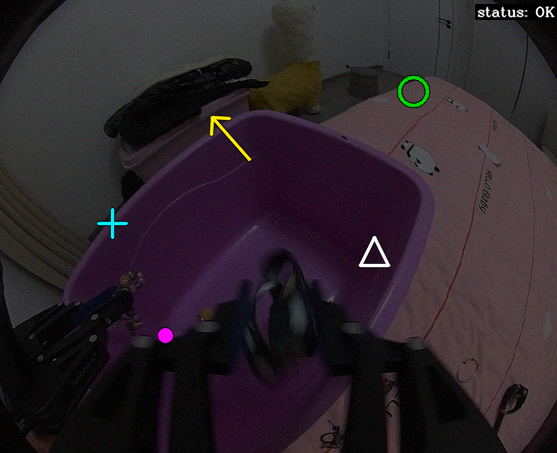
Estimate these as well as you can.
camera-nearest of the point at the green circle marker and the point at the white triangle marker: the point at the white triangle marker
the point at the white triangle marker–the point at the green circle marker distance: 85 centimetres
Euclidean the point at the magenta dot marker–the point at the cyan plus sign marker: 21 centimetres
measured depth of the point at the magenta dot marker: 29 centimetres
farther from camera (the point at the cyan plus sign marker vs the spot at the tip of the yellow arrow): the spot at the tip of the yellow arrow
